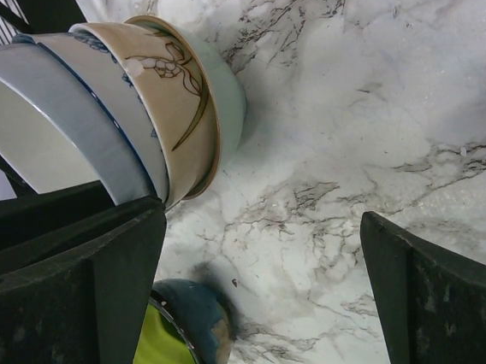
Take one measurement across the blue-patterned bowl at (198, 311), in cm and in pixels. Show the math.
True span: about 9.5 cm
Edge pixels: (172, 279), (228, 359)
Span in the image = sqrt((228 - 172)^2 + (359 - 279)^2) = 98 px
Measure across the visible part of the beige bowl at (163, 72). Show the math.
True span: about 9.3 cm
Edge pixels: (121, 24), (205, 176)
Span in the image = sqrt((205 - 121)^2 + (176 - 24)^2) = 174 px
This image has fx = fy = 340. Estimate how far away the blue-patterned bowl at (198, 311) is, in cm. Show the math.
Distance from the camera = focal length * true span / span in the image = 340 * 9.5 / 98 = 33.0 cm
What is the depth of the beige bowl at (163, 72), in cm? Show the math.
Distance from the camera = focal length * true span / span in the image = 340 * 9.3 / 174 = 18.2 cm
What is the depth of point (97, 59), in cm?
15.3
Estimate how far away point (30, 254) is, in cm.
12.2
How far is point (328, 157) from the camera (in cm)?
22.4
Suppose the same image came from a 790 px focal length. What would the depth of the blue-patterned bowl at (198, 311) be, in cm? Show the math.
Distance from the camera = focal length * true span / span in the image = 790 * 9.5 / 98 = 76.6 cm
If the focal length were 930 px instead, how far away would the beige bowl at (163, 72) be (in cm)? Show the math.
Distance from the camera = focal length * true span / span in the image = 930 * 9.3 / 174 = 49.7 cm
